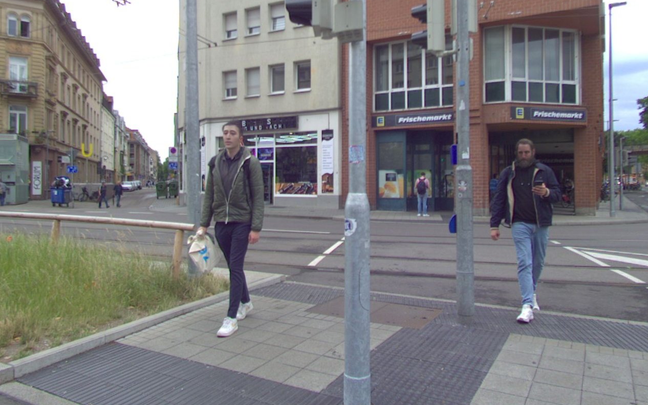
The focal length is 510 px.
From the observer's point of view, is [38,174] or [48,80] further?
[48,80]

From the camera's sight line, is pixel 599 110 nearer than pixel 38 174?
Yes

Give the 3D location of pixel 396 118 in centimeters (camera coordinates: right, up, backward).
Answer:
(311, 353, -2193)

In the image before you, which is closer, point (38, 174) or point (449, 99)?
point (449, 99)

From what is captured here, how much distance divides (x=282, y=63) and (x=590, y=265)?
59.4 feet

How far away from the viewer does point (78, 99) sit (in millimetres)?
54221

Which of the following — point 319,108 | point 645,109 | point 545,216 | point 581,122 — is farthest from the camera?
point 645,109

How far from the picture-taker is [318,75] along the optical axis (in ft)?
75.8

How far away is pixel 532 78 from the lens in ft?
67.4

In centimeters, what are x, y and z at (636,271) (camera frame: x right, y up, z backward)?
(477, -101, -818)

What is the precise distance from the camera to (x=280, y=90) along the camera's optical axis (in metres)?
25.8

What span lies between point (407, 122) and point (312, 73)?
4.93 metres

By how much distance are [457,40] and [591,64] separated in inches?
765

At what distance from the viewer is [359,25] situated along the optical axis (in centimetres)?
303

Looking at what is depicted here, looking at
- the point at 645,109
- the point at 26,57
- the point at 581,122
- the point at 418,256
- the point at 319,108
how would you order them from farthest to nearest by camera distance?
the point at 645,109, the point at 26,57, the point at 319,108, the point at 581,122, the point at 418,256

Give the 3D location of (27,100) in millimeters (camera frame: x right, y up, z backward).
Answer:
(-22701, 7588, -37556)

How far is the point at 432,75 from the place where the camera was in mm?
24788

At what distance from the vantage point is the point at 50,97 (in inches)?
1618

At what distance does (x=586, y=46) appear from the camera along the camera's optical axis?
21.5 m

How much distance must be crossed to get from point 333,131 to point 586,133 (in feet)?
34.3

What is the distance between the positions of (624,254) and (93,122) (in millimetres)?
66766

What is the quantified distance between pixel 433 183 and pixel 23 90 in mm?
32259

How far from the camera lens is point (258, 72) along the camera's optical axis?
984 inches
